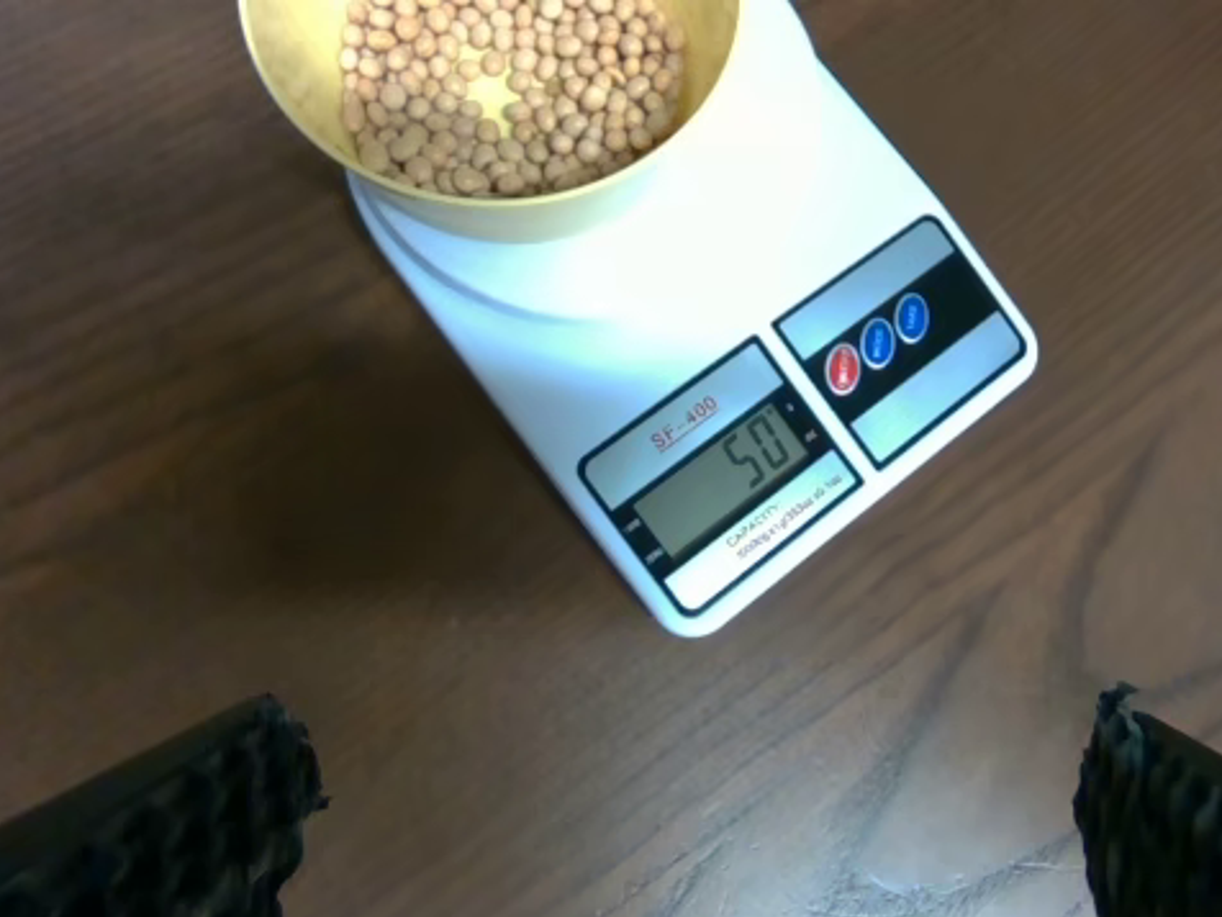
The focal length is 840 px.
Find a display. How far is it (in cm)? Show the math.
Position in the image: (758, 453)
Edges: (652, 534), (788, 429)
Span in pixels = sqrt((788 - 652)^2 + (534 - 429)^2) = 172 px
True span ≈ 5.1 cm
Depth = focal length * true span / span in pixels = 840 * 5.1 / 172 = 24.9 cm
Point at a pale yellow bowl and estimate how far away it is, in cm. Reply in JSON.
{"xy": [306, 42], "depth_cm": 20.3}
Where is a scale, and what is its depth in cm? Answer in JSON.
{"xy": [735, 350], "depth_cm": 24.7}
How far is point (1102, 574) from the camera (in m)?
0.27
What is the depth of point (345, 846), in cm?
22.7
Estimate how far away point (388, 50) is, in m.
0.22
